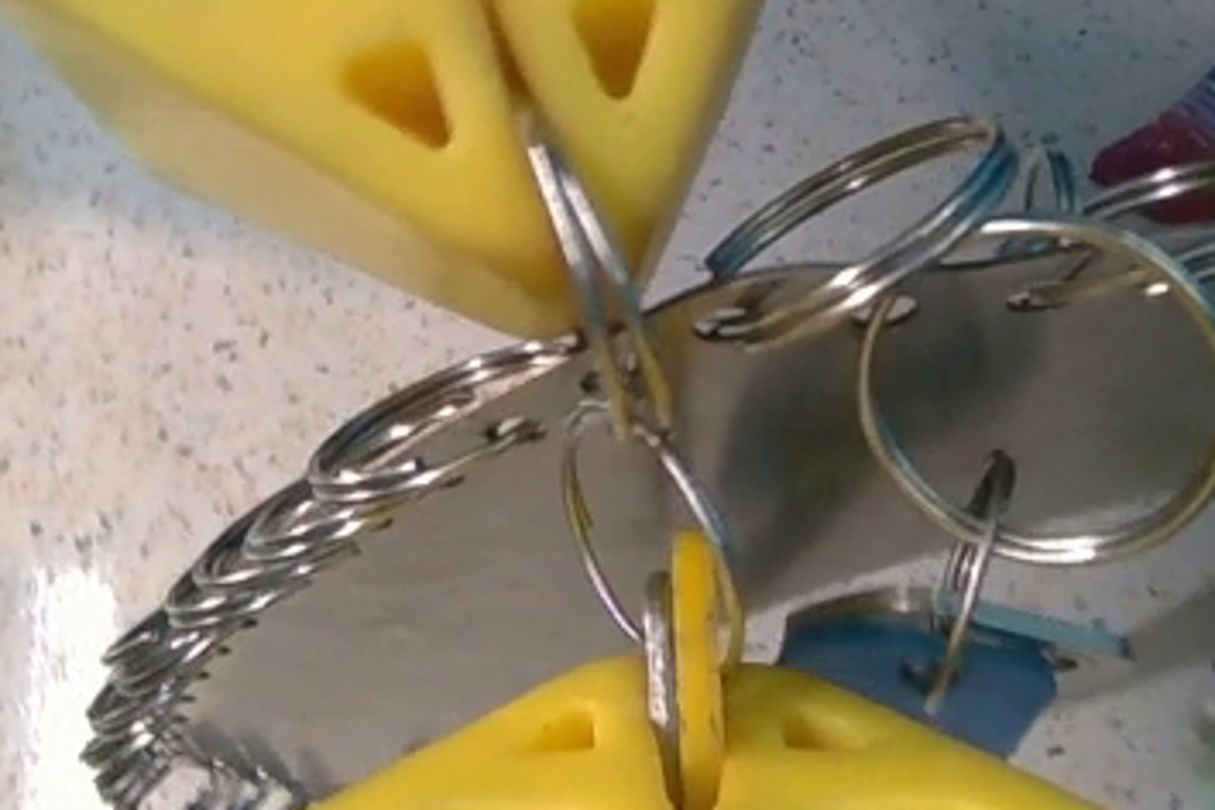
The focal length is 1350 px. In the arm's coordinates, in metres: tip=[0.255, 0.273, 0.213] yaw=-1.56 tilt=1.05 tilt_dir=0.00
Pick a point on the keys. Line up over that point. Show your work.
Keys: at (684, 619)
Spot straight below the gripper: (701, 742)
Offset right in the picture ≈ -0.002 m
Offset up in the picture ≈ 0.003 m
Picture right, in the arm's axes = (cos(yaw), sin(yaw)) = (cos(-1.56), sin(-1.56)) = (0.011, -1.000)
Picture up, in the arm's axes = (-sin(yaw), cos(yaw)) = (1.000, 0.011)
Move = offset right * picture right + offset up * picture up = -0.002 * (0.011, -1.000) + 0.003 * (1.000, 0.011) = (0.003, 0.002) m
Target = tip + move = (0.255, 0.273) + (0.003, 0.002) = (0.258, 0.275) m
Length of the move = sqrt(0.003^2 + 0.002^2) = 0.004 m
Already lined up (within 0.02 m)? 0.004 < 0.02, so yes
